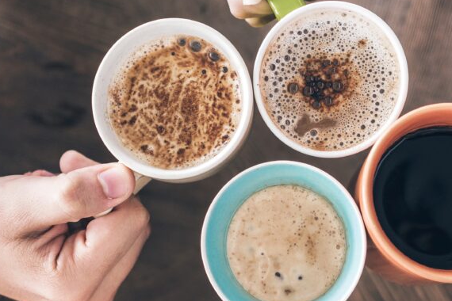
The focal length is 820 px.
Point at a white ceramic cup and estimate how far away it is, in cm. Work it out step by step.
Pixel: (128, 54)
Endpoints: (157, 20), (178, 182)
Apparent span = √((178 − 157)² + (182 − 20)²) = 163 px
Physical span ≈ 8.7 cm
Distance = focal length × physical span / apparent span = 820 × 8.7 / 163 = 43.8 cm
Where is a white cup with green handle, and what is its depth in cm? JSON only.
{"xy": [312, 114], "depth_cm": 44.9}
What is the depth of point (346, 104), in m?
0.451
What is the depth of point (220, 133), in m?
0.447
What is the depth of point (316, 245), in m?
0.453
